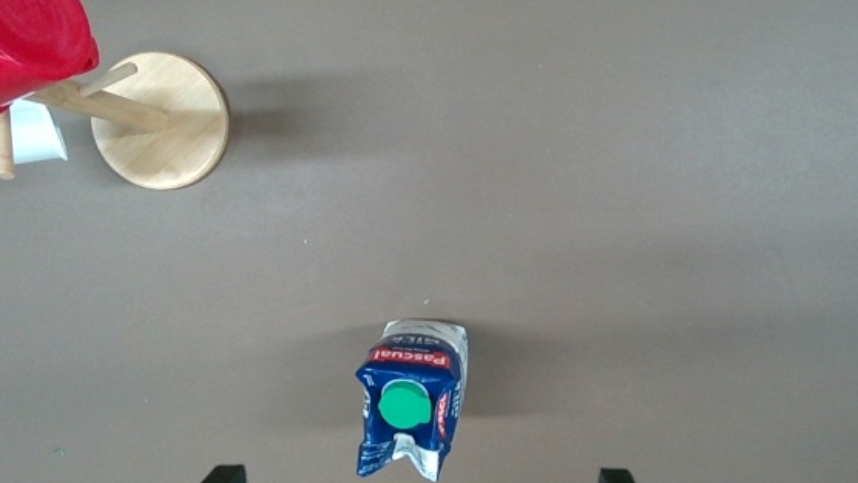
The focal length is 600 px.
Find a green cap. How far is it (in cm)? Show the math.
Position in the image: (405, 403)
Endpoints: (378, 404), (431, 404)
Size in pixels = 431 − 378 = 53 px
Physical size ≈ 3.5 cm
Distance = focal length × physical size / size in pixels = 600 × 3.5 / 53 = 39.6 cm
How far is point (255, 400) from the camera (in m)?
0.60
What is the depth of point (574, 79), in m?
0.56
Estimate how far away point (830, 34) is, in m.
0.55
